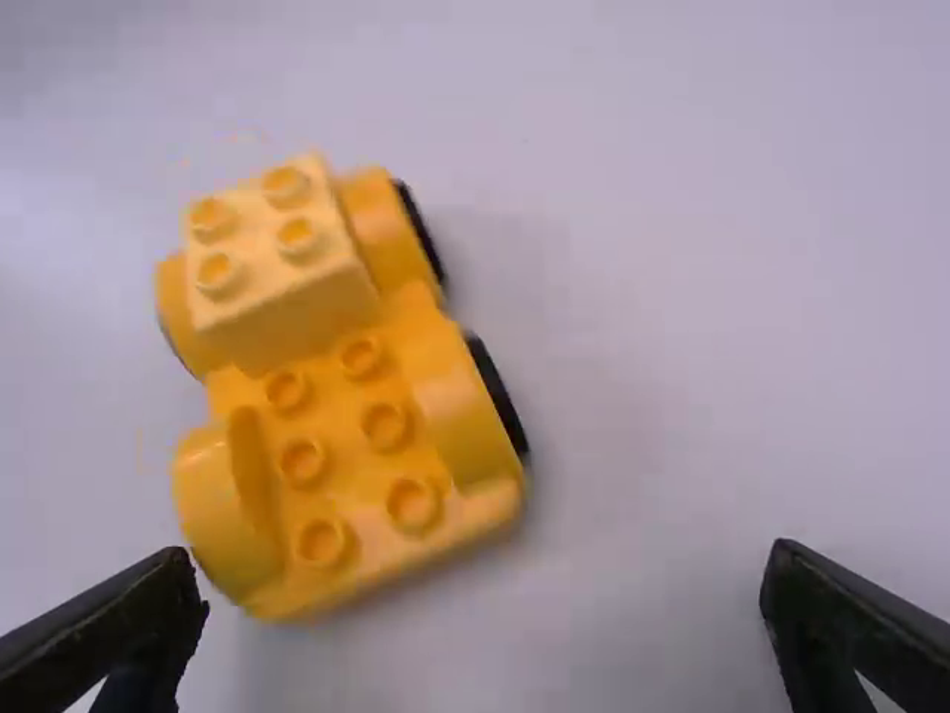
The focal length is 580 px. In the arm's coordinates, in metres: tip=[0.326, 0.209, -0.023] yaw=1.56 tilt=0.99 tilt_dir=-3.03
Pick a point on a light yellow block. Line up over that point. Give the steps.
Light yellow block: at (282, 260)
Where the gripper would land: (498, 593)
Gap right in the image ~ -0.034 m
Gap up in the image ~ 0.054 m
Image right, in the arm's axes = (cos(yaw), sin(yaw)) = (cos(1.56), sin(1.56)) = (0.011, 1.000)
Image up, in the arm's axes = (-sin(yaw), cos(yaw)) = (-1.000, 0.011)
Move = gap right * image right + gap up * image up = -0.034 * (0.011, 1.000) + 0.054 * (-1.000, 0.011) = (-0.054, -0.033) m
Target = tip + move = (0.326, 0.209) + (-0.054, -0.033) = (0.272, 0.176) m
Distance to move = sqrt((-0.054)**2 + (-0.033)**2) = 0.063 m
Lined up before moving (within 0.02 m)? 0.063 >= 0.02, so no
